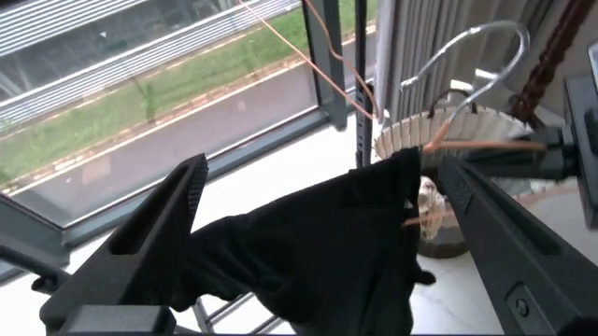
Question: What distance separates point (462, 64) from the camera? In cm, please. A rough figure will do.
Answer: around 147 centimeters

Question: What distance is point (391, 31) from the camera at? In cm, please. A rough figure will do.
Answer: around 120 centimeters

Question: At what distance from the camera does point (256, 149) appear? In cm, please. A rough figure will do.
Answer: around 155 centimeters

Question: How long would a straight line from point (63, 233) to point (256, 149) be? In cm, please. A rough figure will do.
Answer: around 99 centimeters

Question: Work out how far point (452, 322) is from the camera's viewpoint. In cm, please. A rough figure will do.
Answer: around 102 centimeters

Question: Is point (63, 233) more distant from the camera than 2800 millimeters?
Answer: no

